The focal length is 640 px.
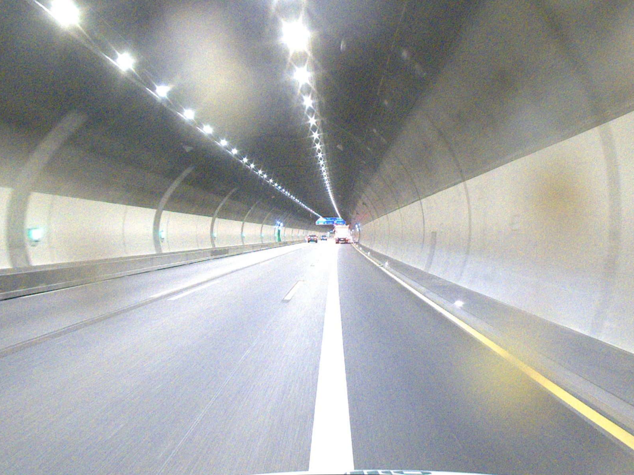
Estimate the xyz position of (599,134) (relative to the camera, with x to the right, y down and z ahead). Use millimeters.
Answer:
(4210, -1469, 9351)

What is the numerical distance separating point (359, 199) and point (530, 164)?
189 ft

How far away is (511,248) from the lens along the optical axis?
1438 cm

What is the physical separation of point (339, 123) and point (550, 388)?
27.5 metres

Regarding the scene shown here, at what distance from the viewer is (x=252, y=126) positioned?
41356 millimetres

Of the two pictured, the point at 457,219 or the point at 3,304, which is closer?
the point at 3,304

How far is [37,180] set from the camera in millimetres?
26877

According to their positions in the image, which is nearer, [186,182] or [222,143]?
[222,143]

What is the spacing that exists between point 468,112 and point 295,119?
22885mm

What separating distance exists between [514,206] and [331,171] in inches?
1872

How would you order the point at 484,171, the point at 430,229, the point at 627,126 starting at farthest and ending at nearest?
the point at 430,229 > the point at 484,171 > the point at 627,126

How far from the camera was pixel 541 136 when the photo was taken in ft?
38.1

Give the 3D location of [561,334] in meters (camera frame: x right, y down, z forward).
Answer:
(3.59, 1.36, 9.24)

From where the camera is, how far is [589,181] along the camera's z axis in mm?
9967

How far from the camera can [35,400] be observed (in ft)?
19.3

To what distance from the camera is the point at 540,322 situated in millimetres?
10696

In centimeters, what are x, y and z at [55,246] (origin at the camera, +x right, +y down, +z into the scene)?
(-1185, 39, 2966)

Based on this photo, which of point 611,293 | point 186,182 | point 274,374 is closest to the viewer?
point 274,374

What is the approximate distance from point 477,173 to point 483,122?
261cm

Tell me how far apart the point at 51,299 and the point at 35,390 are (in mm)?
9017

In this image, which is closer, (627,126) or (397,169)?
(627,126)

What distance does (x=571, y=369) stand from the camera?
23.1 feet

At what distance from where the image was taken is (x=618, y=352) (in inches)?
308
